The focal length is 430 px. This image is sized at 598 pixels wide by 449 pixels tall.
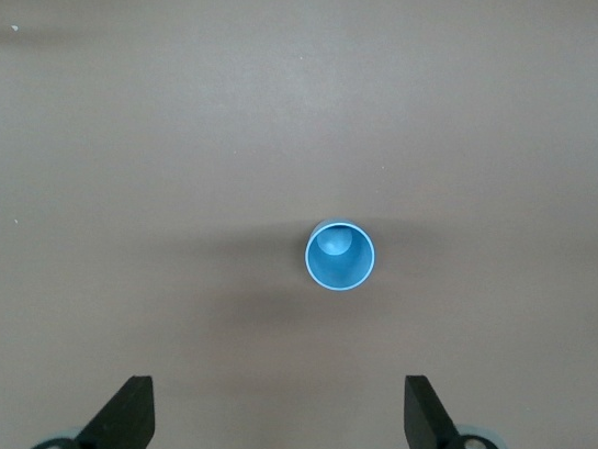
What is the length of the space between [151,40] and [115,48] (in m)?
0.047

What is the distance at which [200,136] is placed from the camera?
0.557 m

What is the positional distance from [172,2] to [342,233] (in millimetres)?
362

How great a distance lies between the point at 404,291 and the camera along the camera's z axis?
0.599m

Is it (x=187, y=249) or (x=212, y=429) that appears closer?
(x=187, y=249)

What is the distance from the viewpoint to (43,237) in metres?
0.584

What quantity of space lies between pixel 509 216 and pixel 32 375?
2.361 ft

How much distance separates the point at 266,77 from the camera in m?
0.543

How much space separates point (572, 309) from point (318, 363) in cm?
37.6

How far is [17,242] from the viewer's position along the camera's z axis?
1.919 feet

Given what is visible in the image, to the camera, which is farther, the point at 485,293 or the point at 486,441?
the point at 485,293

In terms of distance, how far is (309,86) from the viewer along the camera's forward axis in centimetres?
54.5

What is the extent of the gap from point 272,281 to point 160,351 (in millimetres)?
195

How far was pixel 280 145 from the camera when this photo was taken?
0.560m

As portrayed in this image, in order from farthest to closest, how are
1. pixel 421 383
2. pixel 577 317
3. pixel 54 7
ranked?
pixel 577 317
pixel 54 7
pixel 421 383

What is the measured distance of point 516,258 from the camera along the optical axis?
0.589 meters

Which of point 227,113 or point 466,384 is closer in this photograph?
point 227,113

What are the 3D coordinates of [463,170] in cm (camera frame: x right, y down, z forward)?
(22.1, -7.2, 56.5)

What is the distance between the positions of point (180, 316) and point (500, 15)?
1.914ft

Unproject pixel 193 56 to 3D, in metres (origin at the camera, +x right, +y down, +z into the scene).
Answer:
(-0.133, -0.212, 0.538)

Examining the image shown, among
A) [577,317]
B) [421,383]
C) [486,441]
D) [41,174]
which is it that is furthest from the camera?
[577,317]

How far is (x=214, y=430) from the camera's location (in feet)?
2.106

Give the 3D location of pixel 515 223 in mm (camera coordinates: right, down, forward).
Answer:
(299, -2, 579)
